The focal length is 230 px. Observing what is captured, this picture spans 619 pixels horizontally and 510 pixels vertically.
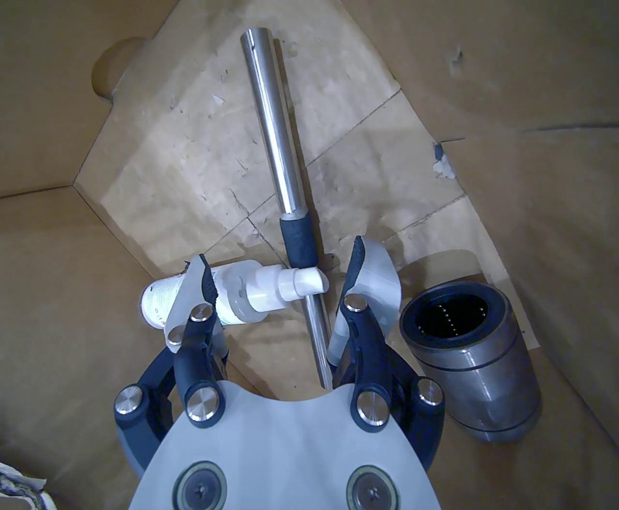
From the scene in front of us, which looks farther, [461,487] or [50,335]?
[50,335]

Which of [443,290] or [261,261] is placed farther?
[261,261]

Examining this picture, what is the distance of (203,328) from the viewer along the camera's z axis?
0.268ft

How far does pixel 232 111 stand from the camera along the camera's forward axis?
130 mm

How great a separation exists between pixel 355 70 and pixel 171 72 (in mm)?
103

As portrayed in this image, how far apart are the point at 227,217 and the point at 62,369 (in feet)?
0.451

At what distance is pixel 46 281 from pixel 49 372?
6.2cm

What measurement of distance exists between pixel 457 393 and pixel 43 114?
264 millimetres

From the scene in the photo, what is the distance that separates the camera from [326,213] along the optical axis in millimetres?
139

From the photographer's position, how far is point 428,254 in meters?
0.133

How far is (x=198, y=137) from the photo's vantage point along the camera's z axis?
14.0 centimetres

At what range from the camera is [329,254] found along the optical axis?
0.491 feet

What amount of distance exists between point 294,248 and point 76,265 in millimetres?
169

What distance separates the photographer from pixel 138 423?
6.2cm

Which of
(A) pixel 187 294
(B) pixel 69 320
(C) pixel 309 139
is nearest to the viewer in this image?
(A) pixel 187 294

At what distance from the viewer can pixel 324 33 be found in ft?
0.344

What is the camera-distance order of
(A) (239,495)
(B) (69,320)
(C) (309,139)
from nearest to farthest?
(A) (239,495) → (C) (309,139) → (B) (69,320)

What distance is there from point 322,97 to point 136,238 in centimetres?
17.2

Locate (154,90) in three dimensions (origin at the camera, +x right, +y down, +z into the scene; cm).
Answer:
(-8.3, -9.5, 13.4)

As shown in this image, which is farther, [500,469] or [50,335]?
[50,335]

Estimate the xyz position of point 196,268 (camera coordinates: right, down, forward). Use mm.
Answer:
(-48, 9, 114)

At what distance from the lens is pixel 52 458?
0.359ft

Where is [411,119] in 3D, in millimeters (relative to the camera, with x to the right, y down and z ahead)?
(58, -65, 110)
